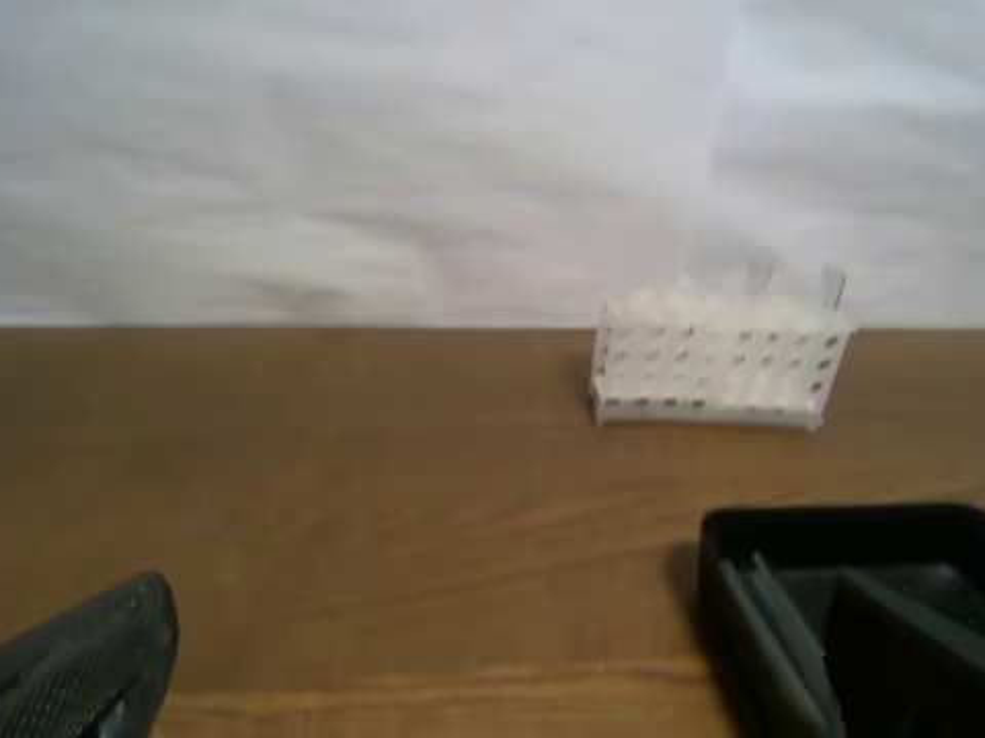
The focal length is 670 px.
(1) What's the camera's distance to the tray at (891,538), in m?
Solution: 0.384 m
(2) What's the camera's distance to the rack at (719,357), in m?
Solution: 0.495 m
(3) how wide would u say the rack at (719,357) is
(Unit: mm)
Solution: 95 mm
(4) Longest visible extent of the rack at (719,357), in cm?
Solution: 18.5 cm
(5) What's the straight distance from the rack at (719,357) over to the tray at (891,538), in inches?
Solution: 6.6 in
